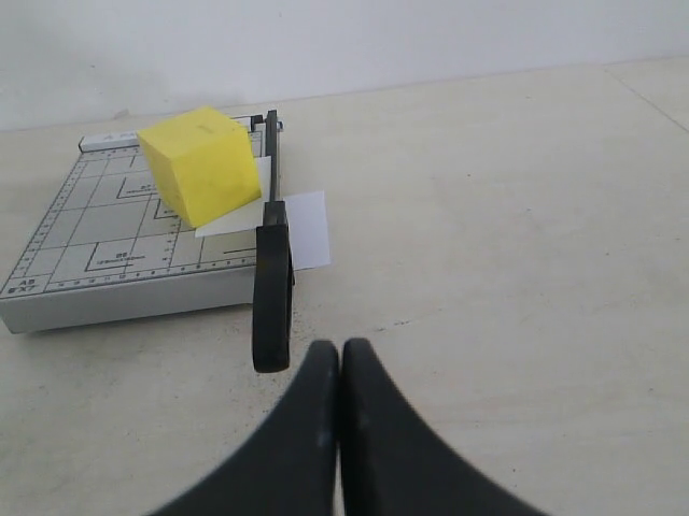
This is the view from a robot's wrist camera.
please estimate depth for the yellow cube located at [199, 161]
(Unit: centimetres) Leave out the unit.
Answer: 37.3
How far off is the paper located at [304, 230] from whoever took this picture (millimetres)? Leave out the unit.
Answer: 446
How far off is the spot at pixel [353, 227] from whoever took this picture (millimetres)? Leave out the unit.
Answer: 444
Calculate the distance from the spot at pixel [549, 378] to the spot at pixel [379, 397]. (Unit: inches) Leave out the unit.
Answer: 10.0
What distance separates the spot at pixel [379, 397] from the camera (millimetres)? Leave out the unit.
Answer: 90
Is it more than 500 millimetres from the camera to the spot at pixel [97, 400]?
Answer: Nope
